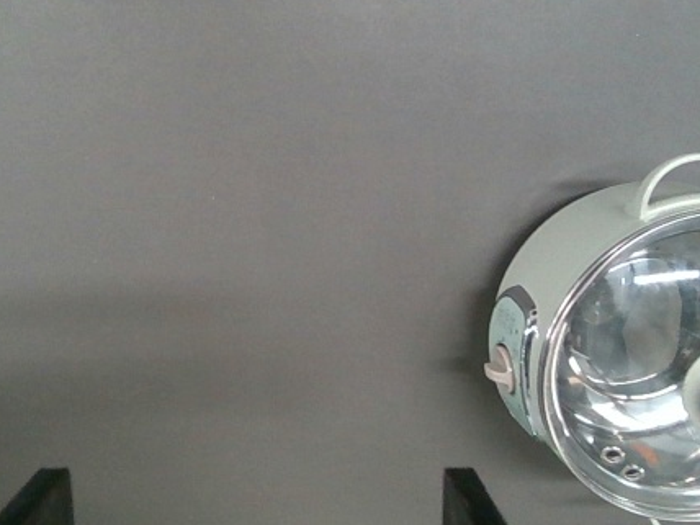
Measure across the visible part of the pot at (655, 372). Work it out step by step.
Real span ≈ 25.4 cm
Edges: (645, 177), (645, 517)
Apparent span = 517 − 177 = 340 px
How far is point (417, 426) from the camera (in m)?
0.61
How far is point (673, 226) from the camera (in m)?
0.43
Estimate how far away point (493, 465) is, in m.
0.62
